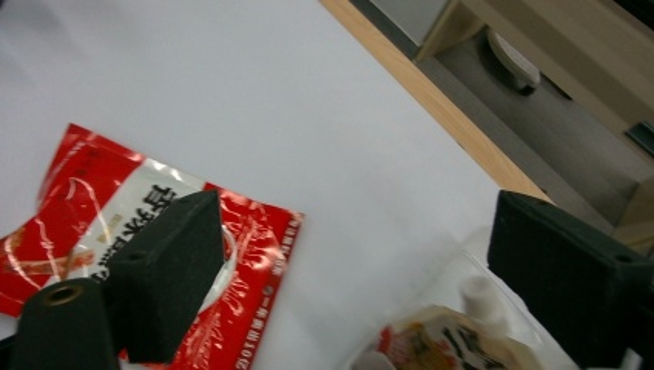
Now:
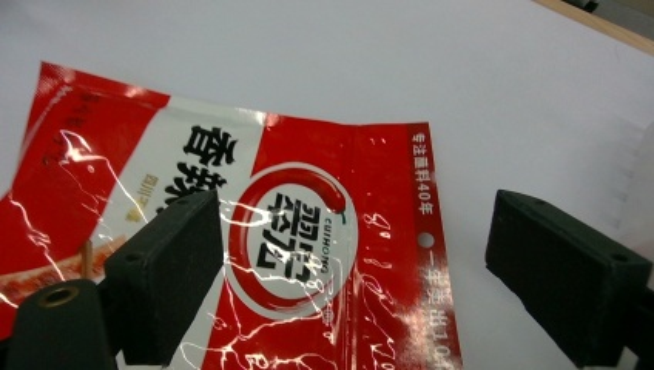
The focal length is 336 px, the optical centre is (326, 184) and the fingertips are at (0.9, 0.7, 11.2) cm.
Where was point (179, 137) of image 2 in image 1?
[143, 191]
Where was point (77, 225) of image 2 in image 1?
[69, 239]
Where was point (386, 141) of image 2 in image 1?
[272, 219]
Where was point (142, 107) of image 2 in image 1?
[126, 164]
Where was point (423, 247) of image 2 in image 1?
[264, 294]
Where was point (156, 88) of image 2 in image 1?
[141, 152]
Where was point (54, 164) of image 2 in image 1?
[62, 198]
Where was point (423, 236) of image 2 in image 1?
[267, 287]
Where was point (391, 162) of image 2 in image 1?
[269, 235]
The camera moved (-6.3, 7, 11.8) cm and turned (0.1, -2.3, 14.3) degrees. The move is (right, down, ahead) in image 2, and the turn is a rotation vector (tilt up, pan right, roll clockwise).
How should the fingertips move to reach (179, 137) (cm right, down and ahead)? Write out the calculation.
Same point in image 1: (143, 191)
Lens distortion: small
Corrected for the turn = (143, 191) rotated by (-0.1, 2.3, -14.3) degrees = (167, 234)
Shift in y = 234 - 137 = 97 px
Pixels from centre = 234 - 184 = 50 px
Depth = (focal length × move down - pixels from centre × move ahead) / shift = (336 × 7 - 50 × 11.8) / 97 = (2352 - 590) / 97 = 1762 / 97 = 18.2 cm
Right of the camera = (x - centre x) × depth / focal length = (179 - 326) × 18.2 / 336 = -8.0 cm
Down from the camera = (y - centre y) × depth / focal length = (137 - 184) × 18.2 / 336 = -2.5 cm
Offset = (right, down, depth) - fingertips = (-8.0, -2.5, 18.2) - (0.9, 0.7, 11.2) = (-8.9, -3.2, 7.0) cm
Between the fingers? no
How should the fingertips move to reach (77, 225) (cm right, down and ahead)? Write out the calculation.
Same point in image 1: (69, 239)
Lens distortion: small
Corrected for the turn = (69, 239) rotated by (-0.1, 2.3, -14.3) degrees = (110, 296)
Shift in y = 296 - 225 = 71 px
Pixels from centre = 296 - 184 = 112 px
Depth = (focal length × move down - pixels from centre × move ahead) / shift = (336 × 7 - 112 × 11.8) / 71 = (2352 - 1321.6) / 71 = 1030.4 / 71 = 14.5 cm
Right of the camera = (x - centre x) × depth / focal length = (77 - 326) × 14.5 / 336 = -10.7 cm
Down from the camera = (y - centre y) × depth / focal length = (225 - 184) × 14.5 / 336 = 1.8 cm
Offset = (right, down, depth) - fingertips = (-10.7, 1.8, 14.5) - (0.9, 0.7, 11.2) = (-11.6, 1.1, 3.3) cm
Between the fingers? no
